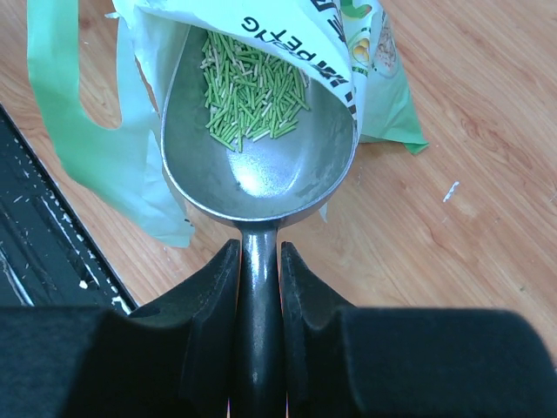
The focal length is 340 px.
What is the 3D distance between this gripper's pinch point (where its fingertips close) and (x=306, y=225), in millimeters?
169

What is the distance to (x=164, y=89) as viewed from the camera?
0.460 feet

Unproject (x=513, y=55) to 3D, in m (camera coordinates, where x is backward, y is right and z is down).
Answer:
(-0.365, 0.259, -0.165)

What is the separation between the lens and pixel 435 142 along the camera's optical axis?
13.33 inches

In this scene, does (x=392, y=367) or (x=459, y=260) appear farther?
(x=459, y=260)

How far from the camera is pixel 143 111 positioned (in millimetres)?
164

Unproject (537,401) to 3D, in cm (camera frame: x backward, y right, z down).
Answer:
(-2.9, 2.3, 1.7)

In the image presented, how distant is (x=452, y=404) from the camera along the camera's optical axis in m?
0.029

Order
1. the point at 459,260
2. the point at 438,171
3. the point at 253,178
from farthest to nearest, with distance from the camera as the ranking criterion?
the point at 438,171 → the point at 459,260 → the point at 253,178

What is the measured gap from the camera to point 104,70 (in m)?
0.347

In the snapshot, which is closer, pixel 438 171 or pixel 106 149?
pixel 106 149

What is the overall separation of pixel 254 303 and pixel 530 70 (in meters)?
0.415

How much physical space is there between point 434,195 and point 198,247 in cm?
22.9

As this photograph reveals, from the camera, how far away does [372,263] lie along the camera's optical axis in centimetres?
30.9

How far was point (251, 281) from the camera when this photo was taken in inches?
4.75

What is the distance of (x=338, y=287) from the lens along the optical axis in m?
0.303

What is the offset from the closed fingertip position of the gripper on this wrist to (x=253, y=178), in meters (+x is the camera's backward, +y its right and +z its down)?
(-0.010, -0.004, -0.033)

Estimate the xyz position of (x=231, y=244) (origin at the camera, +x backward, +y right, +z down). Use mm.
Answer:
(-138, -18, 15)

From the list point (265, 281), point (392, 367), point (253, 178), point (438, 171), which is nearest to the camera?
point (392, 367)

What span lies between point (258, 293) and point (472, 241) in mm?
275

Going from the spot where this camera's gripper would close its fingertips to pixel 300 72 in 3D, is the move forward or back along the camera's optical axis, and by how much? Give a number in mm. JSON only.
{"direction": "forward", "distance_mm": 20}

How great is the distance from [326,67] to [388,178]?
0.215m

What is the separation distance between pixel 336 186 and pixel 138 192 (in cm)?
12.1

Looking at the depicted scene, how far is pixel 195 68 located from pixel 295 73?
49 mm

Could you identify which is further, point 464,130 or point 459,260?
point 464,130

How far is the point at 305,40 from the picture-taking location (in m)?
0.128

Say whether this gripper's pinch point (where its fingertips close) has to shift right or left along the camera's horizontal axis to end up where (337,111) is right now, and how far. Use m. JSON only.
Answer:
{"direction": "right", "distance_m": 0.034}
